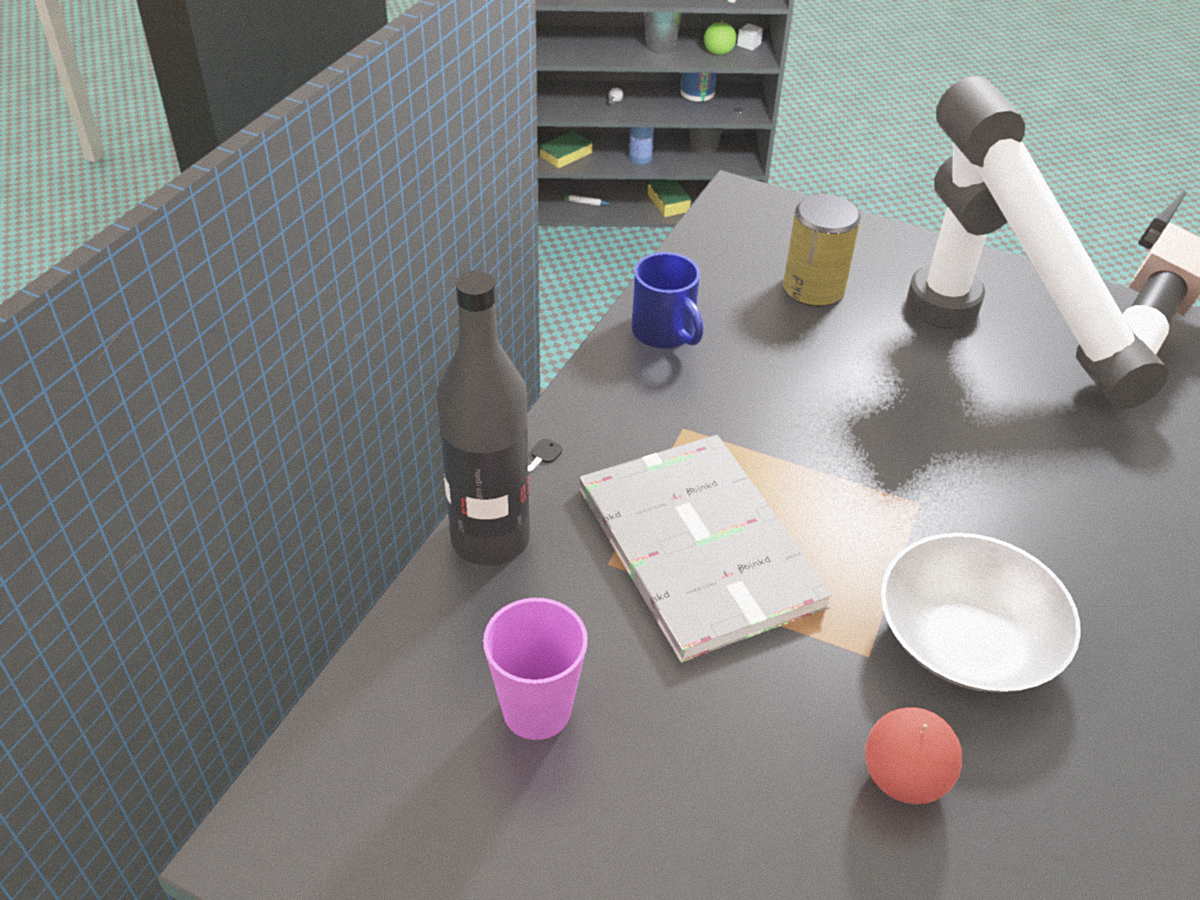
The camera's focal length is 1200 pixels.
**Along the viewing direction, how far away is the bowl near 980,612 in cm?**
Looks like 109.3 cm.

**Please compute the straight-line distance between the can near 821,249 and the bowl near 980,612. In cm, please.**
It's about 46.0 cm.

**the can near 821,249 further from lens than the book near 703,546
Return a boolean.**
True

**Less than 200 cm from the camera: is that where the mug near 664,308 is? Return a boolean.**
True

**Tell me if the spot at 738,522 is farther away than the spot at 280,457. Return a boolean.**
False

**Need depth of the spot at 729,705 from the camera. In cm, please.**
It's about 102.2 cm away.

